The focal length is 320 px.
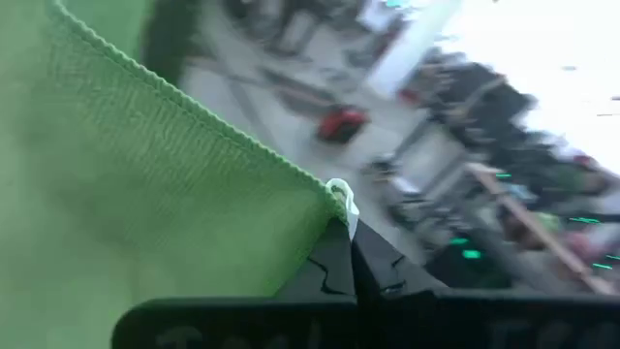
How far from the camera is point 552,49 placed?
2.641 m

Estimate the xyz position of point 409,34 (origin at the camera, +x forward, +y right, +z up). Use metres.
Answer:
(3.357, 1.048, 1.511)

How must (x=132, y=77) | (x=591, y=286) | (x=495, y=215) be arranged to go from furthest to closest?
(x=495, y=215)
(x=591, y=286)
(x=132, y=77)

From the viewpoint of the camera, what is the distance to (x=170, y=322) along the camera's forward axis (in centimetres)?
3.5

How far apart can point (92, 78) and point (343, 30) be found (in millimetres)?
4020

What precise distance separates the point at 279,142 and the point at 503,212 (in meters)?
1.947

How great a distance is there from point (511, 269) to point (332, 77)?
2723mm

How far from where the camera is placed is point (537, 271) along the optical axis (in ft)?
7.674

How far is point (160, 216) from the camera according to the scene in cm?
12.6

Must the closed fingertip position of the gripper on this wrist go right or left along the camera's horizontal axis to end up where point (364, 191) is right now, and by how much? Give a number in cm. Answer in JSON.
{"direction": "right", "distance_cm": 48.3}

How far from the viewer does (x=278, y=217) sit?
0.391ft

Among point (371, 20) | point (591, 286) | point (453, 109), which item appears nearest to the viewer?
point (591, 286)

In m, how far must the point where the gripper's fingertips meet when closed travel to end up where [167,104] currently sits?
0.076

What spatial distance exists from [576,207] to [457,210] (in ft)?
2.736

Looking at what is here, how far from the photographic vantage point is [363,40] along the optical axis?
12.004ft

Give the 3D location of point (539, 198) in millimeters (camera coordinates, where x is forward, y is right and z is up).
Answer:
(2480, 1808, -179)

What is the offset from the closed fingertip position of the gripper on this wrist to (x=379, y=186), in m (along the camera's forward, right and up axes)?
(3.014, 0.660, -0.089)

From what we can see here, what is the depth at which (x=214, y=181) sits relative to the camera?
118mm

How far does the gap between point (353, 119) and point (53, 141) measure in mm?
3173

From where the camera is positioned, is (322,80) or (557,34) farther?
(322,80)

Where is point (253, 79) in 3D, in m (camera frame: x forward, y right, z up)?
(3.267, -0.602, 1.002)

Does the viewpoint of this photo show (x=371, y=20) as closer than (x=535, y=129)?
No

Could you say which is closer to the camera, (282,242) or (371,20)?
(282,242)

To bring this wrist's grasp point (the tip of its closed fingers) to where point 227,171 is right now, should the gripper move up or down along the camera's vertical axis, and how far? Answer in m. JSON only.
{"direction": "up", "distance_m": 0.020}

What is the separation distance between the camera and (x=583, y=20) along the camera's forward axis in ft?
8.365

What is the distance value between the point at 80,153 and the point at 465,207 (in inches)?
110.70

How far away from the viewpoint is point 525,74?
2.727 metres
